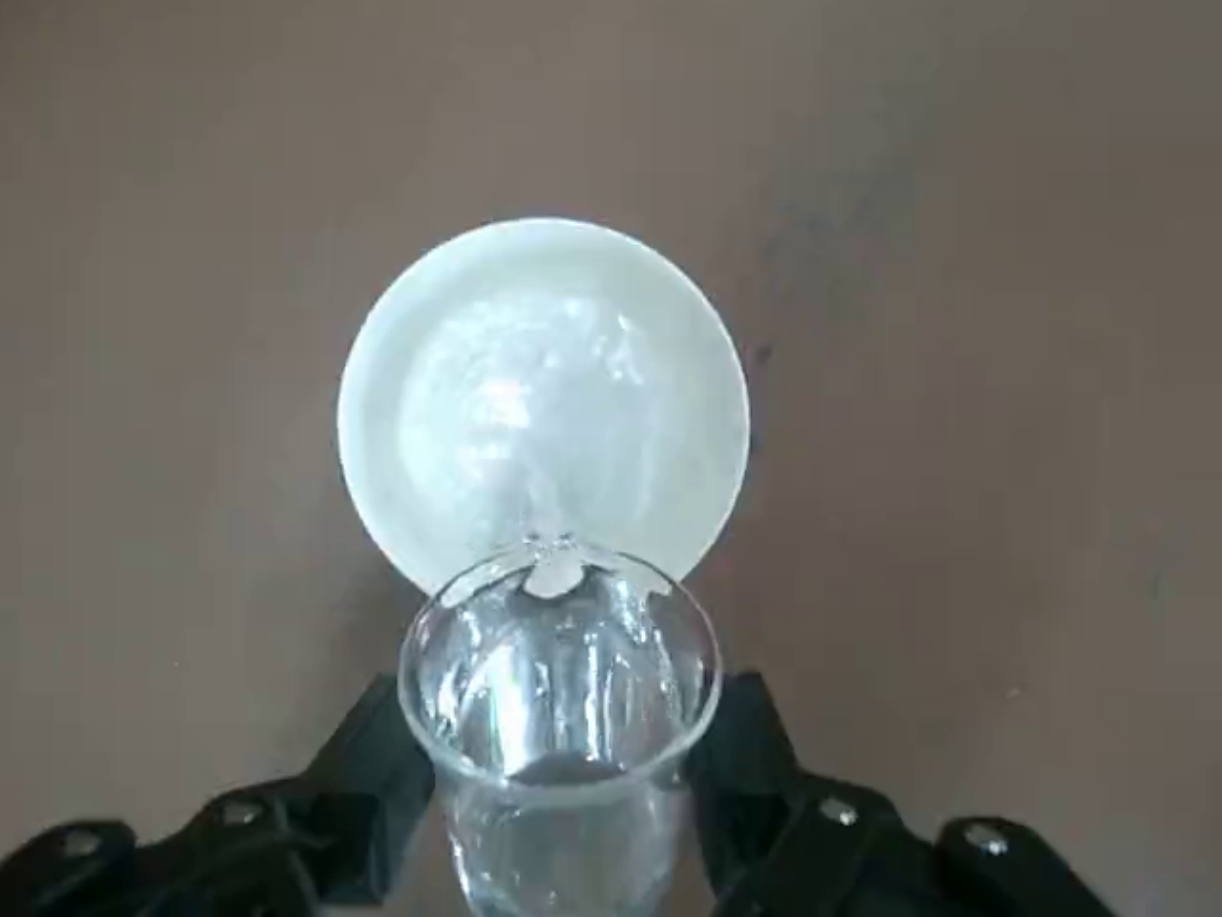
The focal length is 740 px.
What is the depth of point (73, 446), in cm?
23.5
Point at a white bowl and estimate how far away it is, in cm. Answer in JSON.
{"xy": [545, 383], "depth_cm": 23.7}
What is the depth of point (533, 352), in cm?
23.6
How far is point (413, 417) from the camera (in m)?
0.23
